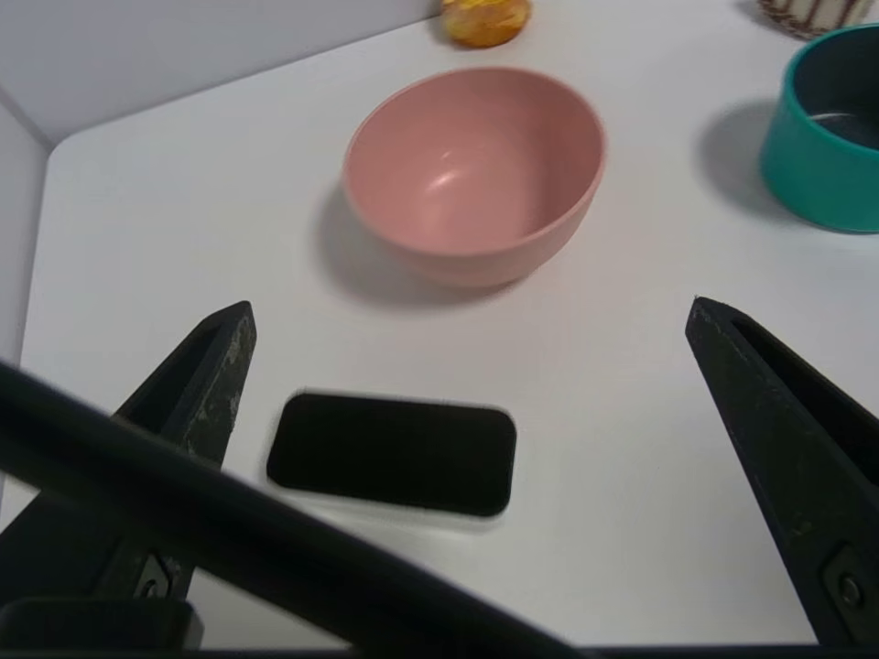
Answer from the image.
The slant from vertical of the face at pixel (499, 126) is 23 deg.
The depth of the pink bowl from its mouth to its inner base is 6.1 cm.
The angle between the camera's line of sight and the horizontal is 58 deg.
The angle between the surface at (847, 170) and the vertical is 4 deg.
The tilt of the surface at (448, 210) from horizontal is 10 deg.
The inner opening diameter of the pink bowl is 14.0 cm.
